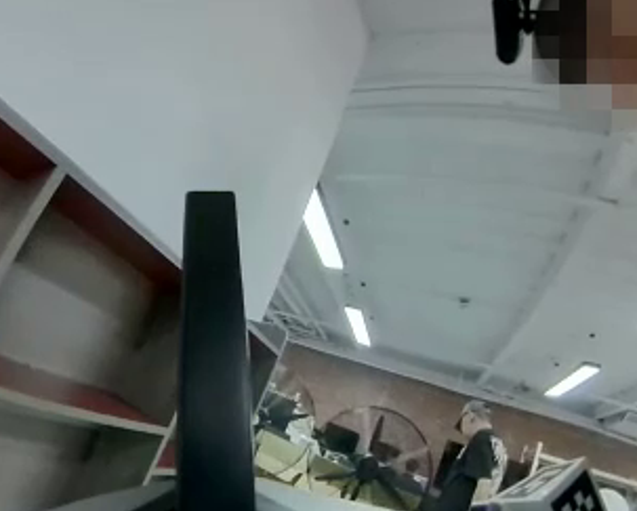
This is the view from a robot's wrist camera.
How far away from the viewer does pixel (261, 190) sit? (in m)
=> Looking through the camera, pixel (261, 190) is about 0.79 m away.
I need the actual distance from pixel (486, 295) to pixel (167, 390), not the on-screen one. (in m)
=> The distance of pixel (486, 295) from pixel (167, 390) is about 3.45 m.
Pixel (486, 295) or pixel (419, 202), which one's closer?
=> Between pixel (419, 202) and pixel (486, 295), the lens is nearest to pixel (419, 202).
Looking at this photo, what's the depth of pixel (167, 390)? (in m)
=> Pixel (167, 390) is at a depth of 0.41 m.
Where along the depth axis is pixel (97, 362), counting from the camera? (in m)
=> The range from the camera to pixel (97, 362) is 0.38 m.
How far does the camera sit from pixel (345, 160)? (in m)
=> The distance between the camera and pixel (345, 160) comes out to 2.49 m.
